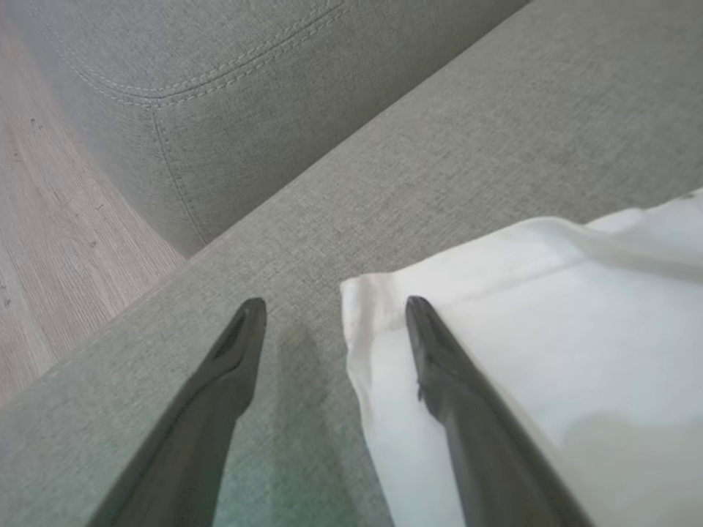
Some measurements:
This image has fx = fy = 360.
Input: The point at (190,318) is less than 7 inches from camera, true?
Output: yes
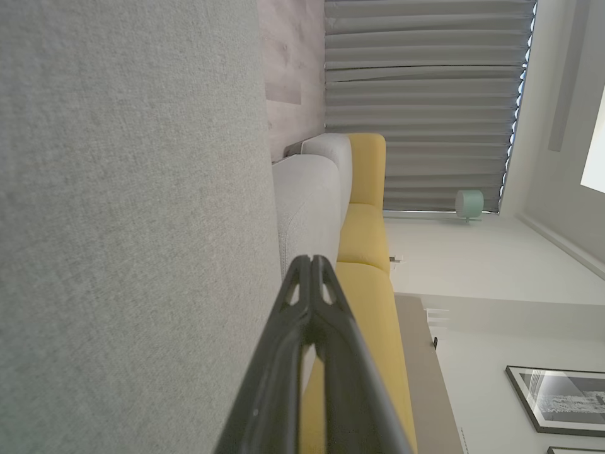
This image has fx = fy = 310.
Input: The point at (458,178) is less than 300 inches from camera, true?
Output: yes
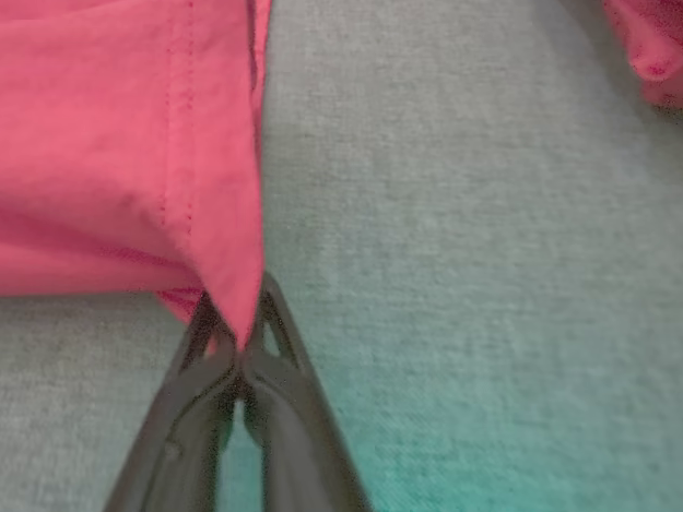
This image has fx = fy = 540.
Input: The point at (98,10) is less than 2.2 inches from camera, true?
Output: no
